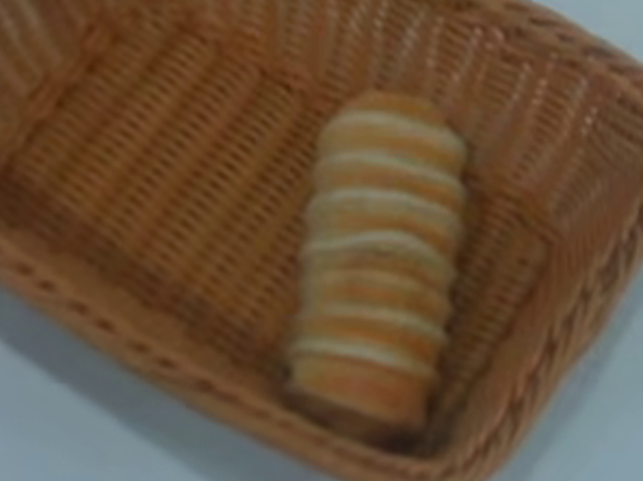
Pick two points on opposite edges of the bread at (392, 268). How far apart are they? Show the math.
Physical size ≈ 5.8 cm
Opposite edges: (303, 255), (453, 277)
Size in pixels = √((453 − 303)² + (277 − 255)²) = 152 px
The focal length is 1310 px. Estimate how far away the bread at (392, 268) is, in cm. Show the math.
Depth = focal length × physical size ÷ size in pixels = 1310 × 5.8 ÷ 152 = 50.0 cm
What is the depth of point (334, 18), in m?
0.56
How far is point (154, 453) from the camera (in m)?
0.52
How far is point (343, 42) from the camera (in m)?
0.56
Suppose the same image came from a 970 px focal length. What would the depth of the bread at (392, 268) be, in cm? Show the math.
Depth = focal length × physical size ÷ size in pixels = 970 × 5.8 ÷ 152 = 37.0 cm
